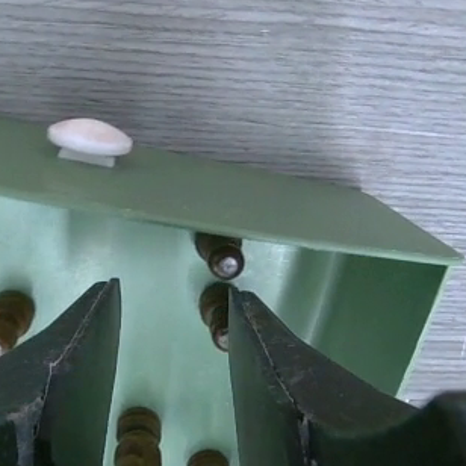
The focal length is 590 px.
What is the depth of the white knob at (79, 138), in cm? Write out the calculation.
Actual size ≈ 2.1 cm
Edges: (47, 132), (130, 149)
Apparent size = sqrt((130 - 47)^2 + (149 - 132)^2) = 85 px
Depth = focal length * actual size / apparent size = 590 * 2.1 / 85 = 14.6 cm
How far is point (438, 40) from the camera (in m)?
0.184
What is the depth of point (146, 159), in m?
0.172
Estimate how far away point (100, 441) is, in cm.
11.9
